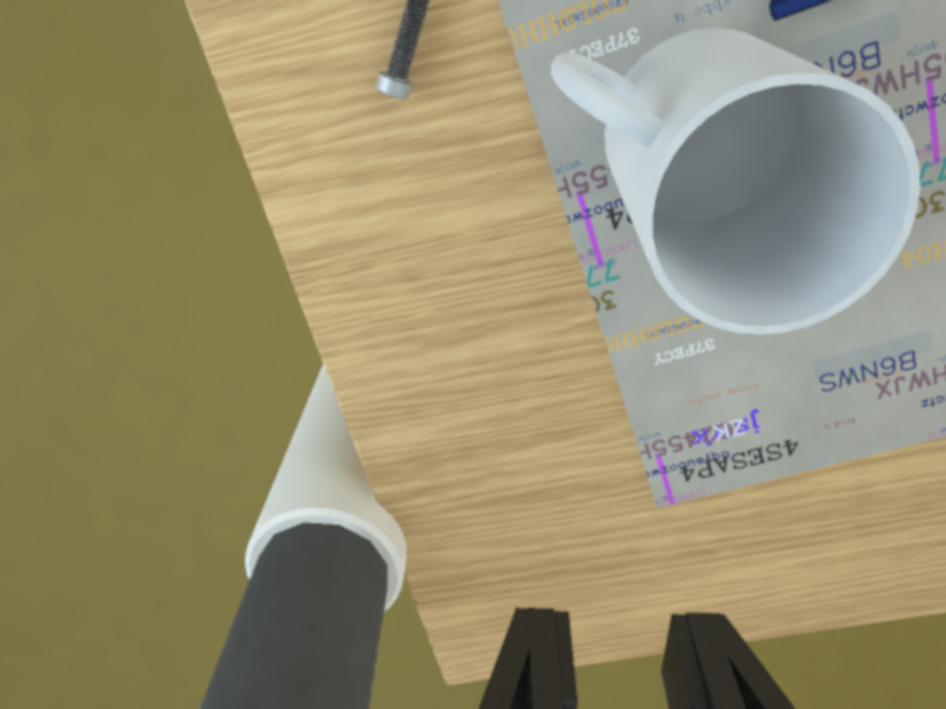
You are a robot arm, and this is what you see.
How far in front of the tool tip does the bolt sit along the tool axis, ignoring sideways offset in cm?
27.7 cm

Looking at this frame, should the TCP go left to align with the bolt?
yes

The mug closer than 60 cm to the fingertips?
yes

